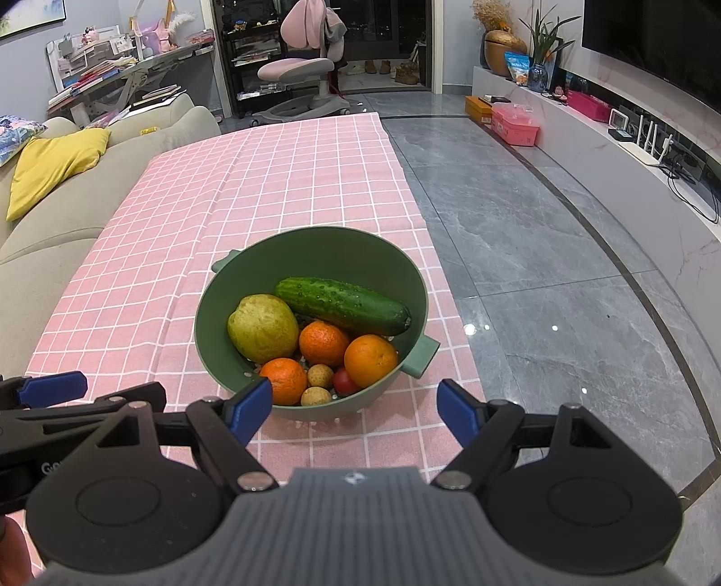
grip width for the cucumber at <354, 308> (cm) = 3.8
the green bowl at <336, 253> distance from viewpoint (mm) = 347
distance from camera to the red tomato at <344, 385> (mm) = 285
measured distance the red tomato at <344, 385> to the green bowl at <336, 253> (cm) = 13.8
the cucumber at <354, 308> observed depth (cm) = 27.6
